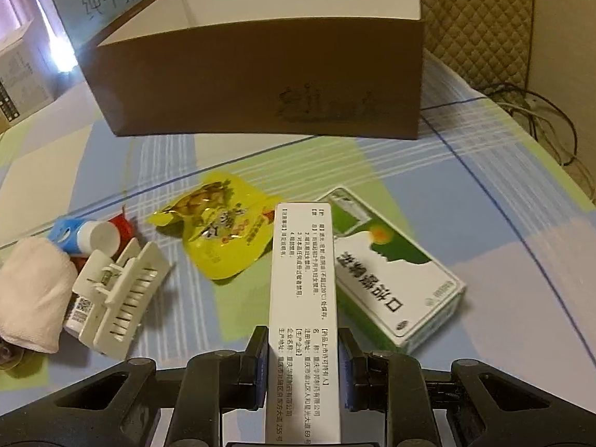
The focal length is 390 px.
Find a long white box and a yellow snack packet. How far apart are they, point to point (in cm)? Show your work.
Long white box: pixel (301, 259), depth ≈ 14.8 cm
Yellow snack packet: pixel (220, 227), depth ≈ 28.6 cm
Difference across the image ≈ 6.4 cm
Depth difference = 28.6 - 14.8 = 13.8 cm
Distance = sqrt(difference across the image^2 + depth difference^2) = sqrt(6.4^2 + 13.8^2) = 15.2 cm
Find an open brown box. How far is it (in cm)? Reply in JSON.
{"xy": [262, 77], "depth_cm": 31.4}
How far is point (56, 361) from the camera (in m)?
0.245
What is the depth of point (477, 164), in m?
0.308
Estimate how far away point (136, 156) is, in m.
0.382
